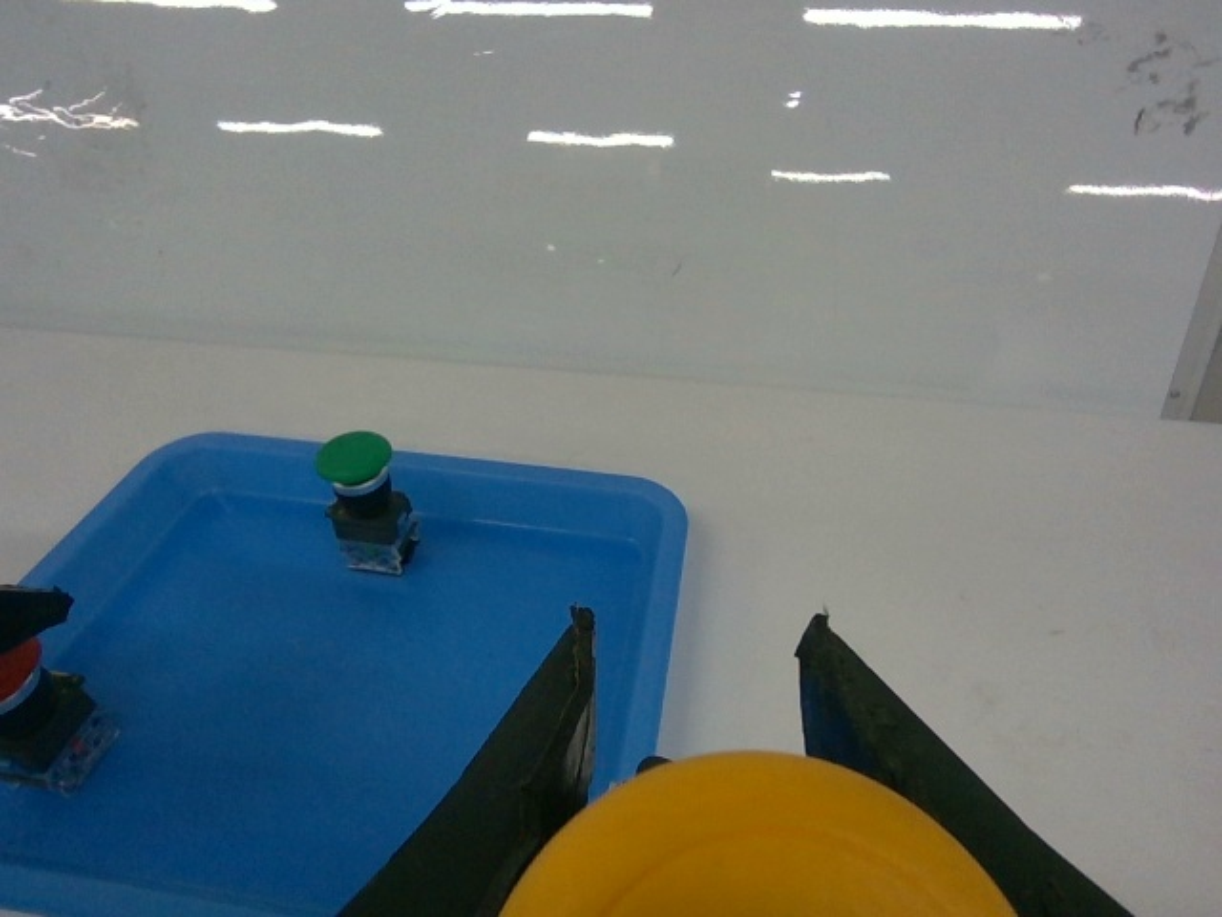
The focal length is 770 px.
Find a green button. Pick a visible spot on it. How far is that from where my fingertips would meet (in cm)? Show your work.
Where the fingertips would meet: pixel (691, 653), depth ≈ 10.1 cm
Green button: pixel (354, 457), depth ≈ 37.9 cm
Forward = object depth − fingertip depth = 37.9 − 10.1 = 27.8 cm
Right of the fingertips ≈ -14.2 cm
Down from the fingertips ≈ -3.4 cm
Total distance = √(forward² + right² + down²) = √(27.8² + (-14.2)² + (-3.4)²) = 31.4 cm
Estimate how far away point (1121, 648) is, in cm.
38.6
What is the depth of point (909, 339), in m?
0.555
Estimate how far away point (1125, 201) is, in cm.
50.0
